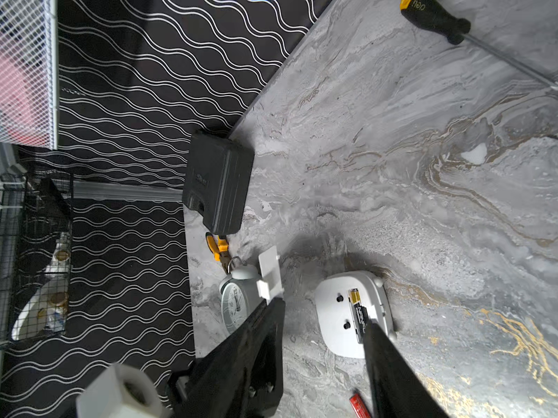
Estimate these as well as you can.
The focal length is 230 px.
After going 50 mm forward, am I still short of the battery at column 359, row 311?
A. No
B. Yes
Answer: B
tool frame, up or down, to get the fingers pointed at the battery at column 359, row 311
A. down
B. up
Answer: A
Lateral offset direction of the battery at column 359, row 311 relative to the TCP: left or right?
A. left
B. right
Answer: B
